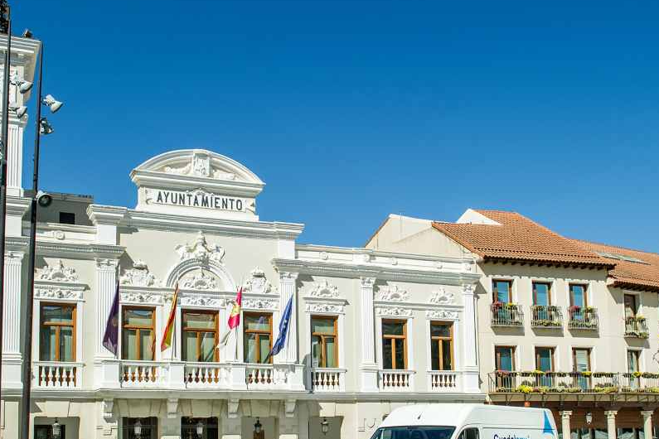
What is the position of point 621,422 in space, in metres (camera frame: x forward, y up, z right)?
(42.85, -9.25, 13.32)

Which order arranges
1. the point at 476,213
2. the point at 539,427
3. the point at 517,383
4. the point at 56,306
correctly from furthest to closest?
the point at 476,213 > the point at 517,383 > the point at 56,306 > the point at 539,427

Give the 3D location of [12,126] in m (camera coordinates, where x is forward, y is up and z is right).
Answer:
(32.95, 3.22, -11.00)

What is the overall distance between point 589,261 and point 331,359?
13.8 metres

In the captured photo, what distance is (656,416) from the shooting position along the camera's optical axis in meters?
44.3

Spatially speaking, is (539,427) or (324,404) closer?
(539,427)

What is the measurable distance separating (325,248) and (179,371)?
7.85m

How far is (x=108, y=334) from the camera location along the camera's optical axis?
29.3m

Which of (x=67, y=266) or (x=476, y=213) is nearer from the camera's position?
(x=67, y=266)

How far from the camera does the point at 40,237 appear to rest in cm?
3134

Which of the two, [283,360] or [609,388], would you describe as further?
[609,388]

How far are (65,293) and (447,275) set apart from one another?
1540cm

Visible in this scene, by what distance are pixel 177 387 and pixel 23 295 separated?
589cm

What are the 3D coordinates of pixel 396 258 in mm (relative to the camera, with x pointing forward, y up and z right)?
(38117, -1559, 2708)

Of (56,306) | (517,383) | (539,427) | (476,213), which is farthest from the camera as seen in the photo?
(476,213)

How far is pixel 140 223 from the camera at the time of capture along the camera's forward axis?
3294 cm

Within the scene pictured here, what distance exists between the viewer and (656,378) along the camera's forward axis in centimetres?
4350

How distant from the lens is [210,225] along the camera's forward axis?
1340 inches

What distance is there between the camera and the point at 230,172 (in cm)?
3478

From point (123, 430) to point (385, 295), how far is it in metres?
11.2

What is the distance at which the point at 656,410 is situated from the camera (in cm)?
4407

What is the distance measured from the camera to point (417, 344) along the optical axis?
37.6 m

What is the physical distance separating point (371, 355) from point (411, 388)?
2.21m
